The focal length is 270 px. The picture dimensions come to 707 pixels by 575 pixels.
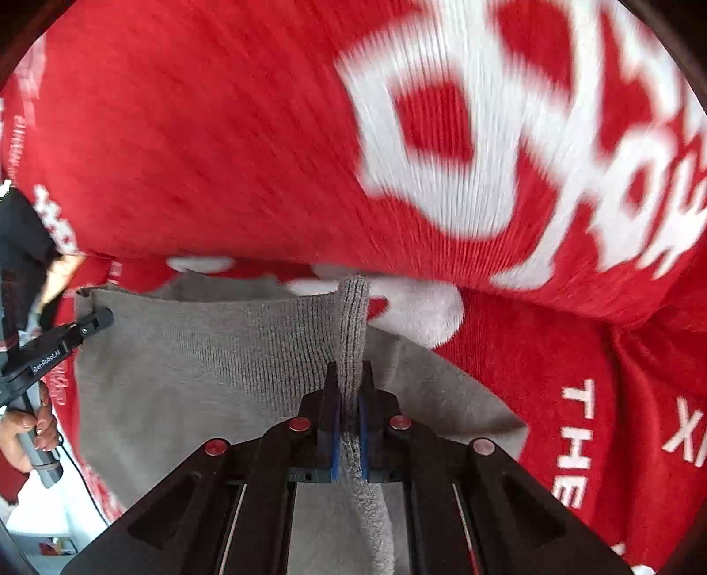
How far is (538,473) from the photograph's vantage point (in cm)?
11.2

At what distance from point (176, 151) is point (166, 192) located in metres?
0.034

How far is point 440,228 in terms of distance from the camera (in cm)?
8.3

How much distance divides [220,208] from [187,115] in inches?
1.98

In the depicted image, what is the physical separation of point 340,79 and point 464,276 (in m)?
0.088

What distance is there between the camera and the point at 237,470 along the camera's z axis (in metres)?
0.060

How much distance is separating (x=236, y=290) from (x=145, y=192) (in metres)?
0.104

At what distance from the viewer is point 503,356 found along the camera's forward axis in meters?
0.147

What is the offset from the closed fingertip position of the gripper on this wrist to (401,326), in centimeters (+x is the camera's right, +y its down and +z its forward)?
(3.3, -2.1, 3.8)

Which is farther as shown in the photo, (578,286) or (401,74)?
(578,286)

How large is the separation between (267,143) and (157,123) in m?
0.053

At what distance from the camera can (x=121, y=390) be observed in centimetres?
15.2

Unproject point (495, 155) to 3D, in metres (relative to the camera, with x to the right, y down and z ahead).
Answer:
(0.037, -0.037, 0.053)

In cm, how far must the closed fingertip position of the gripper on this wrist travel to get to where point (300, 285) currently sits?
7.9

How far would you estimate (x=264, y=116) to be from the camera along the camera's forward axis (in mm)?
62

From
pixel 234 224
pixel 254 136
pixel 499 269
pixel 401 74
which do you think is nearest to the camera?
pixel 401 74

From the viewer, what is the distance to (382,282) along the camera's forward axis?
0.575ft

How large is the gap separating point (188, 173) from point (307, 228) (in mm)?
58

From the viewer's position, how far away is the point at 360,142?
63mm

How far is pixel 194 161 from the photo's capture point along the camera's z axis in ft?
0.273

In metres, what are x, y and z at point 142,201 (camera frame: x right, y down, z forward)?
(-0.121, -0.059, 0.119)

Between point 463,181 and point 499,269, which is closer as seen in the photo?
point 463,181

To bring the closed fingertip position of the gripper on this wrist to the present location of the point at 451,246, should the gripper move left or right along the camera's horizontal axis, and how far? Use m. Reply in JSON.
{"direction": "right", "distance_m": 0.036}

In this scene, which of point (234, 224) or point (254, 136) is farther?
point (234, 224)

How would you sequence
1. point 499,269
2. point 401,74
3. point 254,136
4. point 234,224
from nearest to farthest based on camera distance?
point 401,74 < point 254,136 < point 499,269 < point 234,224

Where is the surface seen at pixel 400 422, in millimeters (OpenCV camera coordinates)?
(16, 36, 73)

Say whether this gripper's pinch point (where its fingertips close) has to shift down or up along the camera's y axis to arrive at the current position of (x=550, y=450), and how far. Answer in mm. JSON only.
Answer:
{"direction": "down", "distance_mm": 58}
